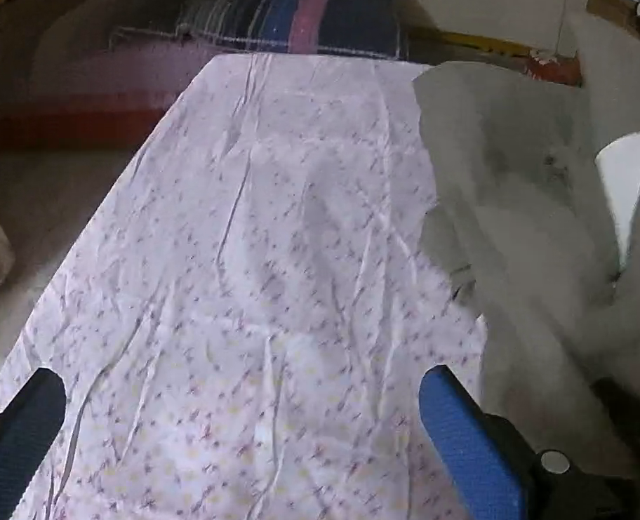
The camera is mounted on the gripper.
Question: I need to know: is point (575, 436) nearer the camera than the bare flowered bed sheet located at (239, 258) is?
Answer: yes

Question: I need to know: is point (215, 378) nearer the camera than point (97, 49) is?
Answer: yes

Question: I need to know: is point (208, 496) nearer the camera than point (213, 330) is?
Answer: yes

